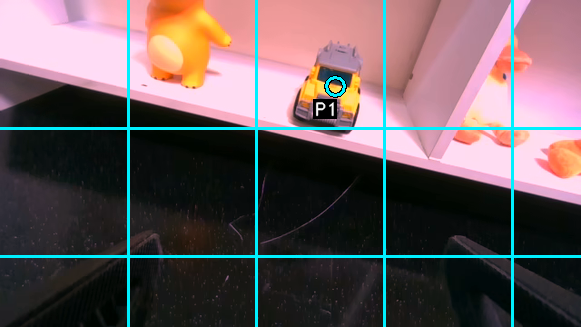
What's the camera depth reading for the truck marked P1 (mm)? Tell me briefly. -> Its depth is about 277 mm.
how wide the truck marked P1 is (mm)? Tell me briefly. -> 53 mm
